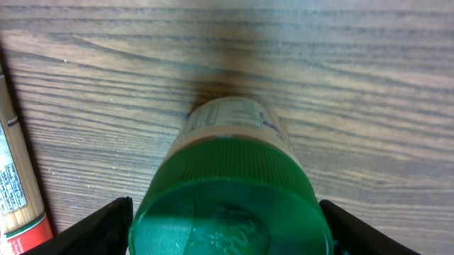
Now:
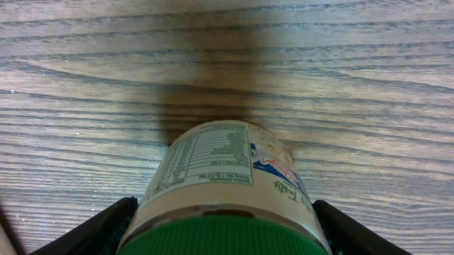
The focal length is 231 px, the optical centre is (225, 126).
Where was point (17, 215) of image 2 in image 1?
[49, 169]
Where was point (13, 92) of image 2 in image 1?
[65, 61]
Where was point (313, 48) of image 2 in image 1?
[303, 44]
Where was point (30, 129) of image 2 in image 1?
[74, 94]
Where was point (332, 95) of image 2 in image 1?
[316, 82]
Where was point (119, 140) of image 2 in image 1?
[144, 107]
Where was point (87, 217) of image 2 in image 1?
[107, 175]
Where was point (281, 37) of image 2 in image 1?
[279, 34]
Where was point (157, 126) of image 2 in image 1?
[176, 98]
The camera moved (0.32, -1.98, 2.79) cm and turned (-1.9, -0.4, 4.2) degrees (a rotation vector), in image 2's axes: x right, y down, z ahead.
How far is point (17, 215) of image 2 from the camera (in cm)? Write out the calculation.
Match in image 1: (49, 169)
Lens distortion: small
With the camera's turn undone = (49, 169) rotated by (1.9, 0.4, -4.2) degrees = (56, 173)
Shift in y = 173 - 215 = -42 px
Pixels from centre = 173 - 126 = 47 px
Depth = (focal length * move down - pixels from centre * move ahead) / shift = (231 * (-1.98) - 47 * 2.79) / (-42) = (-457.38 - 131.13) / (-42) = -588.51 / (-42) = 14.0 cm
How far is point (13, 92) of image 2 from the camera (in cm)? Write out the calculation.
Match in image 1: (65, 61)
Lens distortion: small
With the camera's turn undone = (65, 61) rotated by (1.9, 0.4, -4.2) degrees = (61, 65)
Shift in x = 61 - 13 = 48 px
Pixels from centre = 61 - 225 = -164 px
Depth = (focal length * move right - pixels from centre * move ahead) / shift = (231 * 0.32 - (-164) * 2.79) / 48 = (73.92 - (-457.56)) / 48 = 531.48 / 48 = 11.1 cm
